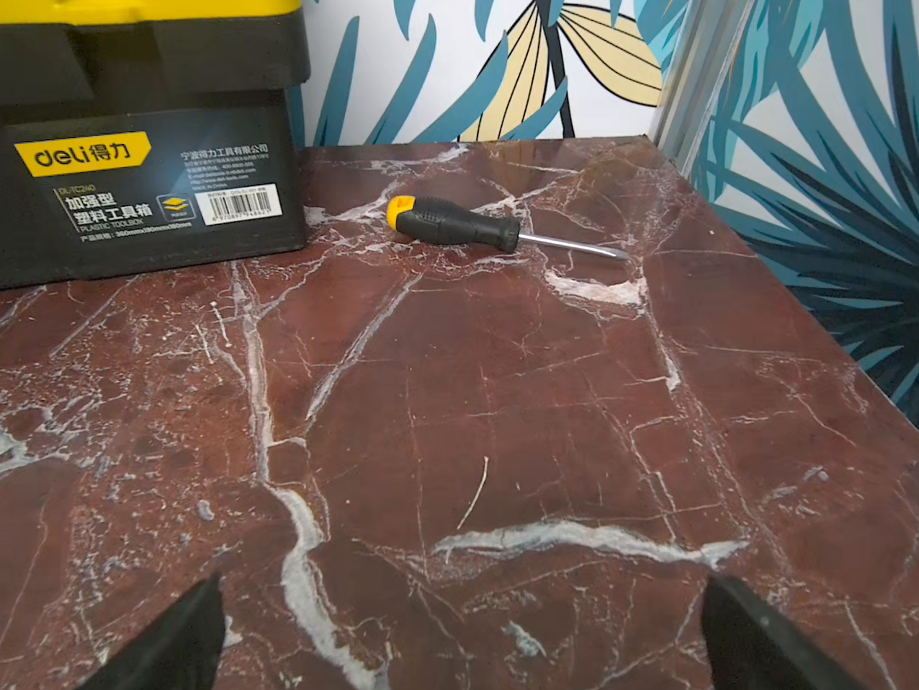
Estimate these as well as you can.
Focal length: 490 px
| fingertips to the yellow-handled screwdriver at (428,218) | 0.248 m |
